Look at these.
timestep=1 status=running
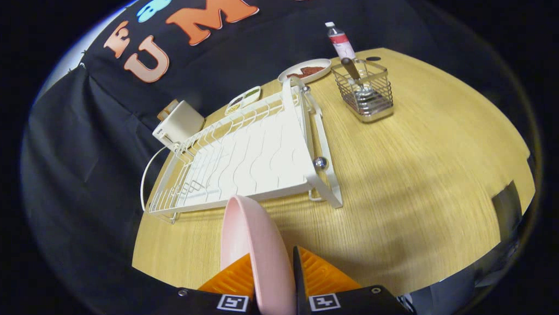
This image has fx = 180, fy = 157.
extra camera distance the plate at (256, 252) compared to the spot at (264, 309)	3.5 cm.
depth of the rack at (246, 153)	38.8 cm.
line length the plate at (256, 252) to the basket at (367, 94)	27.2 cm.
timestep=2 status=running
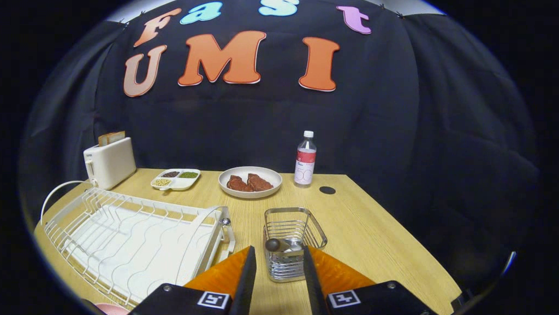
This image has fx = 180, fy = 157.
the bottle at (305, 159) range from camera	51.4 cm.
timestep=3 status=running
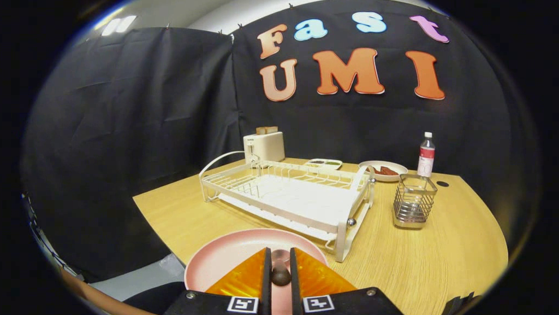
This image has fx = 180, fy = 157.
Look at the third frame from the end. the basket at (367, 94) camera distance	23.6 cm.
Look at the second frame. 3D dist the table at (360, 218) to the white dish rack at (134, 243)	49.7 cm.
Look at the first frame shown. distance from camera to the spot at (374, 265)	14.0 cm.
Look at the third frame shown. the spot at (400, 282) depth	13.7 cm.
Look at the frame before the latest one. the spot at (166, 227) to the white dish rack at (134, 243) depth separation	6.8 cm.
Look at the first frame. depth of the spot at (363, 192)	21.1 cm.
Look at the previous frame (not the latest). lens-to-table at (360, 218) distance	37.1 cm.
